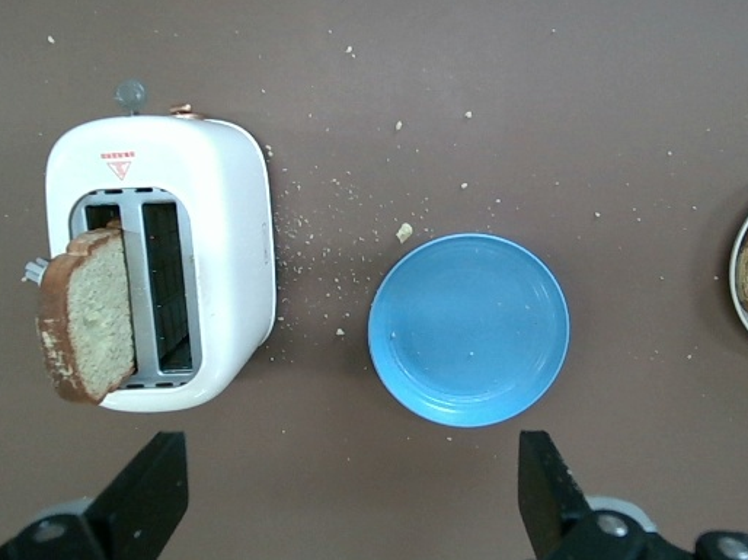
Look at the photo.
The forward offset of the toaster from the gripper's fingertips along the gripper's pointing direction is 27 centimetres.
For the TCP to aim directly at the toaster, the required in-plane correction is 17 centimetres to the left and 1 centimetre up.
In this image, the blue plate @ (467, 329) sits on the gripper's right.
